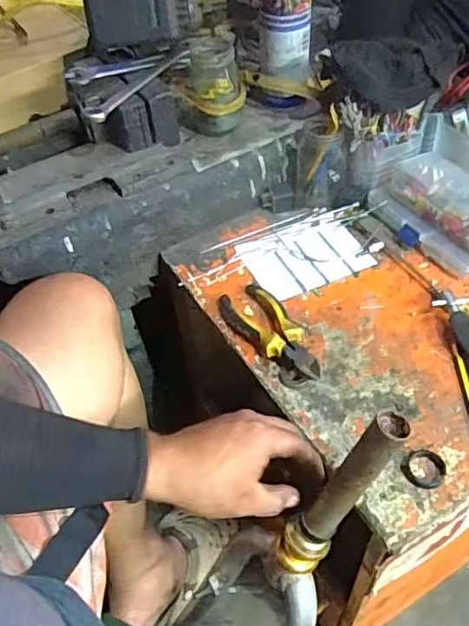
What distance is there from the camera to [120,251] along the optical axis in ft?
2.30

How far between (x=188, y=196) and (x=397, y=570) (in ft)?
1.59

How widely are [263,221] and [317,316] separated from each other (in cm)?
17.9

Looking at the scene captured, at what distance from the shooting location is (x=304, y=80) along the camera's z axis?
2.488ft

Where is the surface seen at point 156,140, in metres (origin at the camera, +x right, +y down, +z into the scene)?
(-0.096, -0.211, 0.694)

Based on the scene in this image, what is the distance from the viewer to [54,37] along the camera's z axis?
81.5cm

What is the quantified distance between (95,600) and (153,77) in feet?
1.88

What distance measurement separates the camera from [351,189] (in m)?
0.76

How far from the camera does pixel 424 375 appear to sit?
585 millimetres

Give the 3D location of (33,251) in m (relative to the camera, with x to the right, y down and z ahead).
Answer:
(-0.230, -0.070, 0.649)

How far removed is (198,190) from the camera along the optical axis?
0.72m

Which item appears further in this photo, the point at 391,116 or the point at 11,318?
the point at 391,116

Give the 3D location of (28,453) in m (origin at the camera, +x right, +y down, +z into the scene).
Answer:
(-0.171, 0.116, 0.471)

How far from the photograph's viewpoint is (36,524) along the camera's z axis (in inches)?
20.21

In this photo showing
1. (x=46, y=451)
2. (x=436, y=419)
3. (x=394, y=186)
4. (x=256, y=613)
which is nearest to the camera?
(x=46, y=451)

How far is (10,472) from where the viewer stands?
46.4 centimetres

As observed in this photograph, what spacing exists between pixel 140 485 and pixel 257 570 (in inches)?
20.27

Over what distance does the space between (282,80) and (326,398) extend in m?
0.44

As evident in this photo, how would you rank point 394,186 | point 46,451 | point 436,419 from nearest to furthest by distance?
point 46,451 → point 436,419 → point 394,186

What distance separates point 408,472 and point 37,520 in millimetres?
336

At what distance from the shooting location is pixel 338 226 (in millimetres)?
734

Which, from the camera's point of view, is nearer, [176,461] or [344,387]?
[176,461]

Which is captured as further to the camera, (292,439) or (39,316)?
(39,316)
